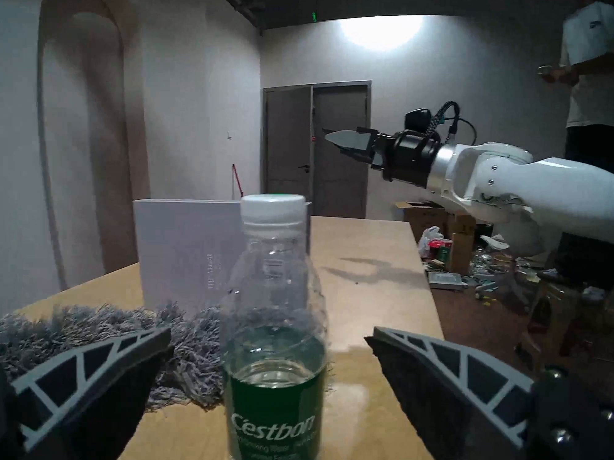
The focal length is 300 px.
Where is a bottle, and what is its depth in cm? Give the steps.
Location: (273, 322)
Opposite edges: (221, 349), (325, 348)
Apparent size = sqrt((325 - 221)^2 + (349 - 348)^2) = 104 px
Actual size: about 5.4 cm
Depth = focal length * actual size / apparent size = 300 * 5.4 / 104 = 15.6 cm
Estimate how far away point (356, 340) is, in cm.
35.6
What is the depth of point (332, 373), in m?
0.298
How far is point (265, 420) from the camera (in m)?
0.145
